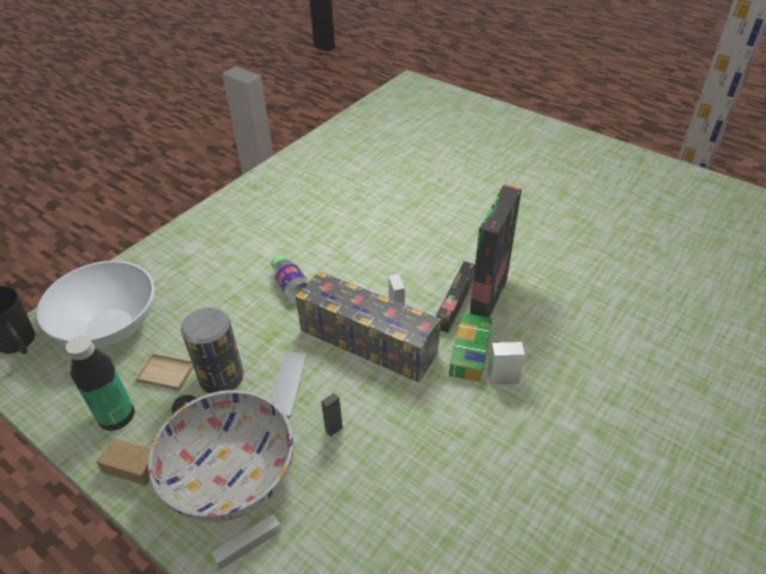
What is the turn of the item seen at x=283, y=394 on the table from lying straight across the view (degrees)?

Around 83 degrees.

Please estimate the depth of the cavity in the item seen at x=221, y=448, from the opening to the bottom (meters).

Around 0.06 m.

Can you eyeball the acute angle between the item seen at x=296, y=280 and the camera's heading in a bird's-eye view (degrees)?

Around 29 degrees.

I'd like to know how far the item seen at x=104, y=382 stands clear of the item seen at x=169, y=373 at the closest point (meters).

Around 0.03 m.

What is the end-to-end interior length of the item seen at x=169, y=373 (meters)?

Around 0.07 m.

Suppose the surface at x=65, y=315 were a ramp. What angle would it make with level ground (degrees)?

Around 46 degrees.

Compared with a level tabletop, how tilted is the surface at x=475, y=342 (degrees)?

Around 0 degrees.

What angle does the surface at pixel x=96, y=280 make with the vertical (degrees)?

Around 33 degrees.

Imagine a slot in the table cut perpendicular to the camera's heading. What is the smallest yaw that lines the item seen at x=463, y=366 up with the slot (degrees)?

Around 75 degrees.

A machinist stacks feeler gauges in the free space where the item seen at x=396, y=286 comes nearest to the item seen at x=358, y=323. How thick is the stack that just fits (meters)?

Around 0.04 m.

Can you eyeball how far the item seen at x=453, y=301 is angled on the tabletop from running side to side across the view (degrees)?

Around 67 degrees.

